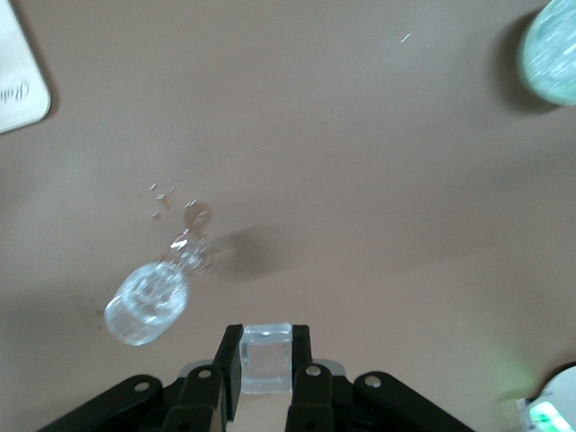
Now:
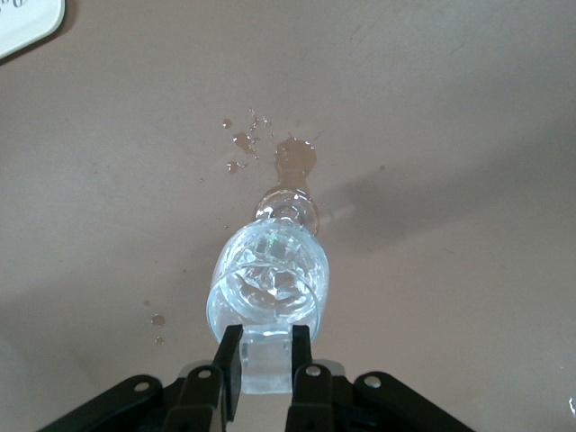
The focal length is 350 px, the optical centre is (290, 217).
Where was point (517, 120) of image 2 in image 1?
[342, 203]
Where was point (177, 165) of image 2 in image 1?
[119, 210]
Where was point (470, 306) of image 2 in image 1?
[314, 320]
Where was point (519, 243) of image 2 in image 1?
[345, 281]
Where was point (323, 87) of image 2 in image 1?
[217, 171]
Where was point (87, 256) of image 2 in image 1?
[53, 265]
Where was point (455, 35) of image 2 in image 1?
[302, 148]
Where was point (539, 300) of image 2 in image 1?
[359, 320]
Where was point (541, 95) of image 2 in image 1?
[356, 190]
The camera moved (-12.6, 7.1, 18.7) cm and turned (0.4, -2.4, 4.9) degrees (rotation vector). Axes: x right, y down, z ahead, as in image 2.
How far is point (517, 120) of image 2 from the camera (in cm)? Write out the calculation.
Same point in image 1: (342, 203)
Lens distortion: small
Corrected for the turn = (342, 203) rotated by (-0.4, 2.4, -4.9) degrees = (356, 200)
Parallax in x = 356 - 517 = -161 px
Pixels from centre = 356 - 290 = 66 px
Depth = (focal length × move right - pixels from centre × move ahead) / parallax = (350 × (-12.6) - 66 × 18.7) / (-161) = (-4410 - 1234.2) / (-161) = -5644.2 / (-161) = 35.1 cm
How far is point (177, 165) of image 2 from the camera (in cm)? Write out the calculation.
Same point in image 1: (119, 210)
Lens distortion: small
Corrected for the turn = (119, 210) rotated by (-0.4, 2.4, -4.9) degrees = (137, 226)
Parallax in y = 226 - 165 = 61 px
Pixels from centre = 226 - 217 = 9 px
Depth = (focal length × move down - pixels from centre × move ahead) / parallax = (350 × 7.1 - 9 × 18.7) / 61 = (2485 - 168.3) / 61 = 2316.7 / 61 = 38.0 cm
